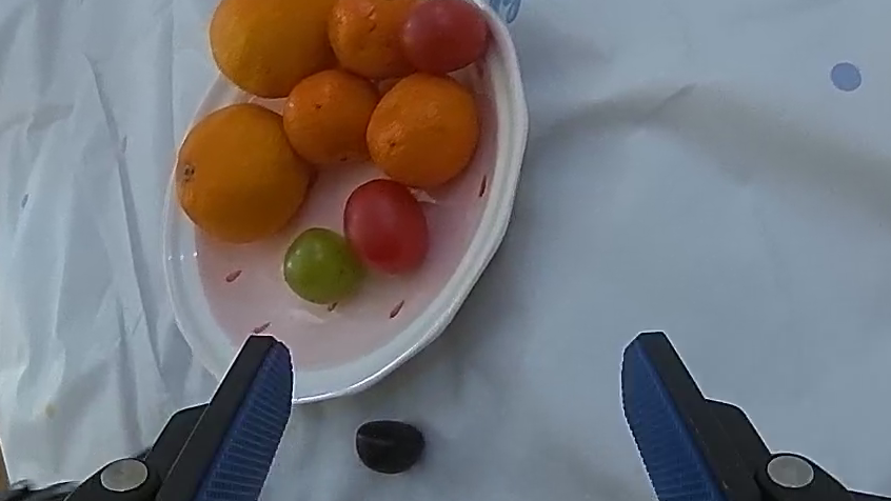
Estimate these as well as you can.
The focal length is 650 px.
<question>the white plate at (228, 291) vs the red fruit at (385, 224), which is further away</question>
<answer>white plate</answer>
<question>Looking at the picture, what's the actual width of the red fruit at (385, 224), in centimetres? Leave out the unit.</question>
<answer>3.0</answer>
